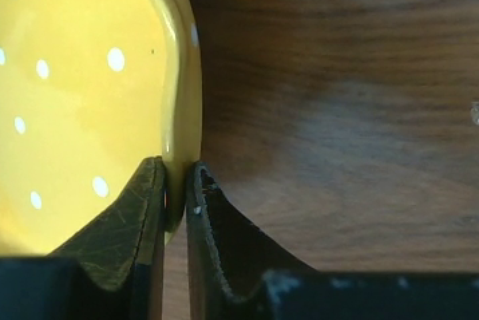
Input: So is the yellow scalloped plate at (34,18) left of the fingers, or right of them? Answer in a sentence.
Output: Relative to my fingers, the yellow scalloped plate at (34,18) is on my left.
